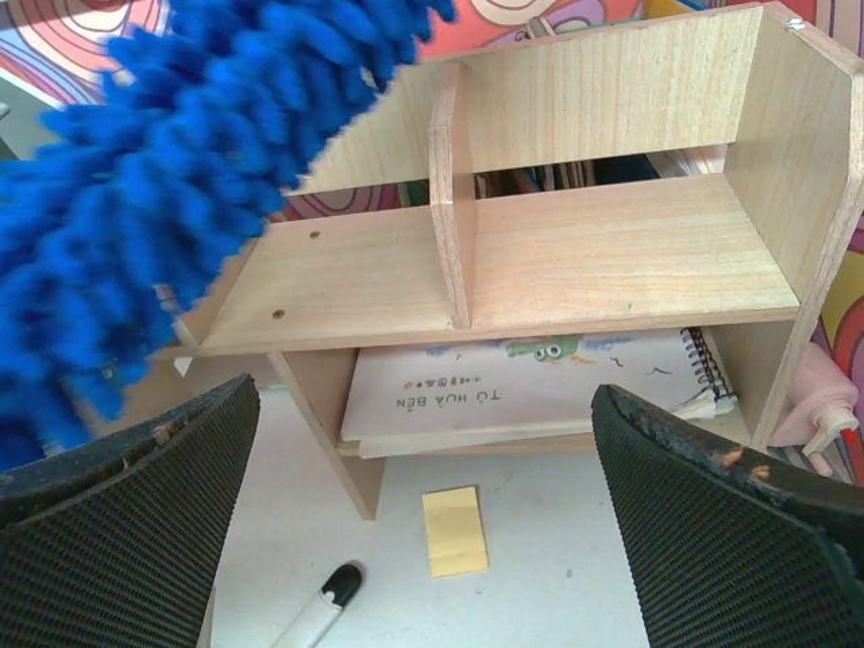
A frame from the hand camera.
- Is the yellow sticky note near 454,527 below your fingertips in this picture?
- Yes.
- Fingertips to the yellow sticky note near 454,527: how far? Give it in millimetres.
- The separation between the fingertips and the yellow sticky note near 454,527 measures 381 mm.
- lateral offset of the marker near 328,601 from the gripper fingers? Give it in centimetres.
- Laterally, the marker near 328,601 lies away from the gripper tips by 8.6 cm left.
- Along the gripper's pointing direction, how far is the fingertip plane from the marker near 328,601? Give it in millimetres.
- Projected onto the approach axis, the distance from the fingertips to the marker near 328,601 comes to 29 mm.
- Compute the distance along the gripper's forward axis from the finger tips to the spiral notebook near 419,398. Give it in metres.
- The approach-axis offset between the TCP and the spiral notebook near 419,398 is 0.154 m.
